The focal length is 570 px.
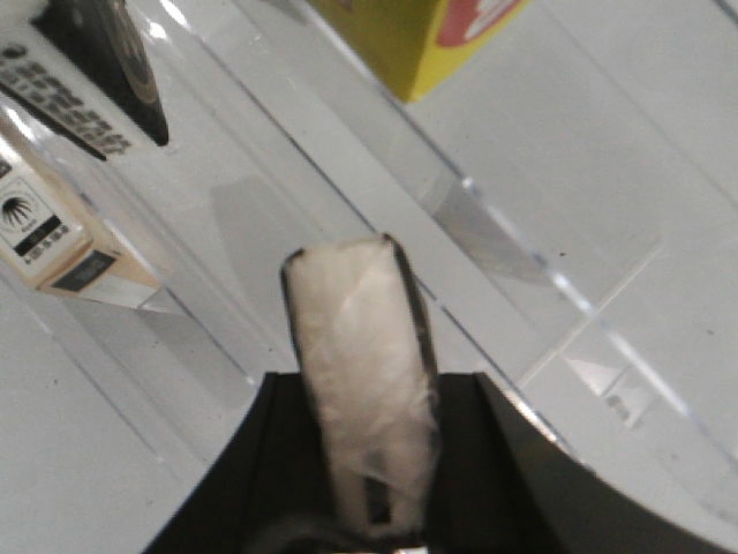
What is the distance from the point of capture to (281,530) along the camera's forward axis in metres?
0.08

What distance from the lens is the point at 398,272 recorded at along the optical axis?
10.1 centimetres

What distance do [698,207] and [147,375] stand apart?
0.27m

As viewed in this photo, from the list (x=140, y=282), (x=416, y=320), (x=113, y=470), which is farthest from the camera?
(x=113, y=470)

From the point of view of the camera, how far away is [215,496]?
0.269 ft

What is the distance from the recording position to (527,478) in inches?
3.21

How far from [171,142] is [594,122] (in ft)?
0.66

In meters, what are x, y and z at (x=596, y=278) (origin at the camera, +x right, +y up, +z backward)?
(0.110, -0.007, -0.270)

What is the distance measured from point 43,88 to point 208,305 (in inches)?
5.31

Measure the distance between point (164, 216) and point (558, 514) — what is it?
0.22m

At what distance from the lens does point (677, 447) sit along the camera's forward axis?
0.26m

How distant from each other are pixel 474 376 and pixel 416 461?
1.13 inches

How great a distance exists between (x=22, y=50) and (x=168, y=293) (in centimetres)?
14.7

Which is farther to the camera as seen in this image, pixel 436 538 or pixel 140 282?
pixel 140 282

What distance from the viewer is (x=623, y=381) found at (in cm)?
26.5

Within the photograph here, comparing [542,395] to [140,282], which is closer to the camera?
[140,282]

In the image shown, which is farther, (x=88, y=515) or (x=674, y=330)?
(x=674, y=330)

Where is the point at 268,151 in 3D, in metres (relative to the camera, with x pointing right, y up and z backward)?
(-0.045, 0.052, -0.263)

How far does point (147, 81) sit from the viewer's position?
163mm

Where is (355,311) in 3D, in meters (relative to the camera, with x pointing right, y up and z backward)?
(-0.002, -0.008, -0.097)

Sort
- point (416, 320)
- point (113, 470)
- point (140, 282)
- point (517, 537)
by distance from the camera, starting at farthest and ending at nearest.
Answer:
point (113, 470) > point (140, 282) > point (416, 320) > point (517, 537)

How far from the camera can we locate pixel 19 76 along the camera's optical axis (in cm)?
12.4

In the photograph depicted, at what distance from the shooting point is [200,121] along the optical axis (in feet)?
0.86
